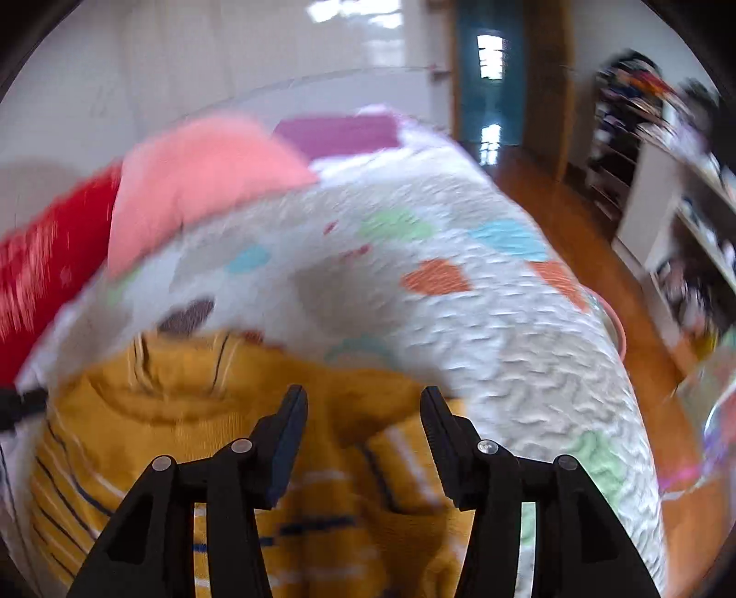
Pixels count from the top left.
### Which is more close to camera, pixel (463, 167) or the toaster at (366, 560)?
This image doesn't seem to have a toaster in it.

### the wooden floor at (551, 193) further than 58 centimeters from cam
Yes

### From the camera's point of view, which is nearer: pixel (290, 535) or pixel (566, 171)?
Of pixel (290, 535) and pixel (566, 171), the camera is closer to pixel (290, 535).

